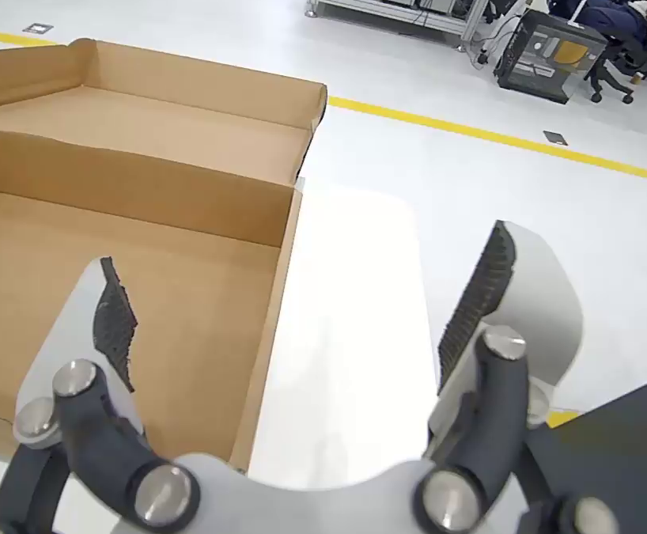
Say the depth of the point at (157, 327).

28.5 cm

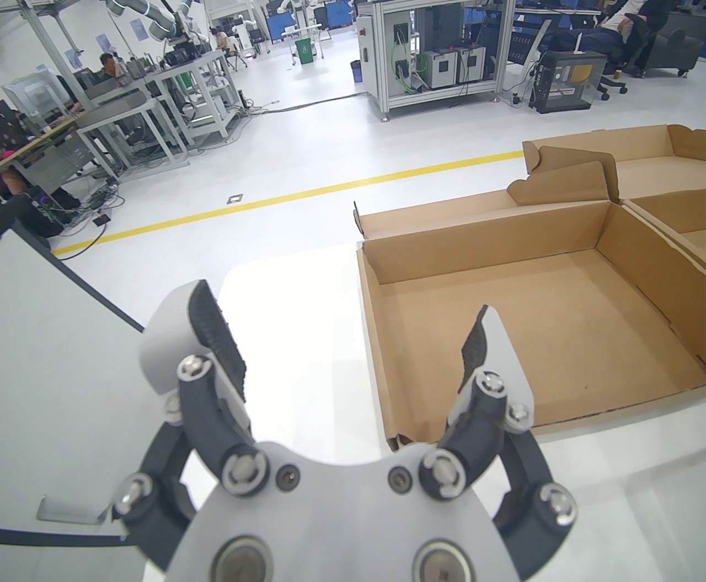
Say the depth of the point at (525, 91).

249.8 cm

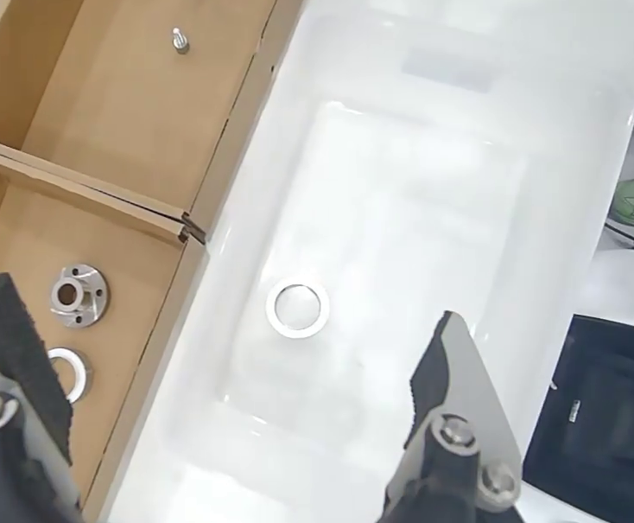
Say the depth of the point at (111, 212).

29.7 cm

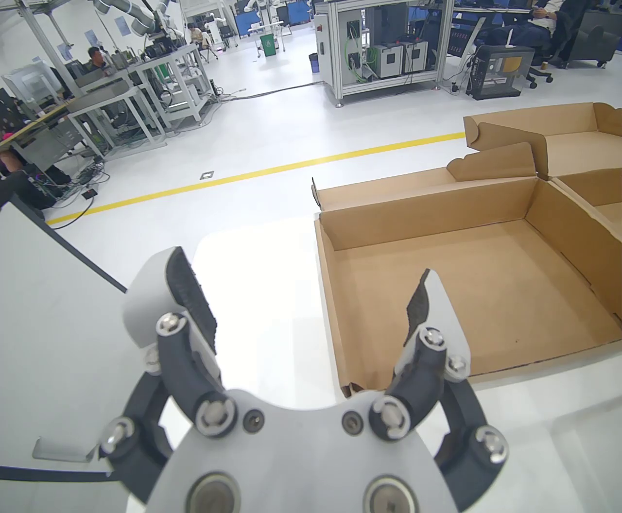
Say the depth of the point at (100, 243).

185.0 cm

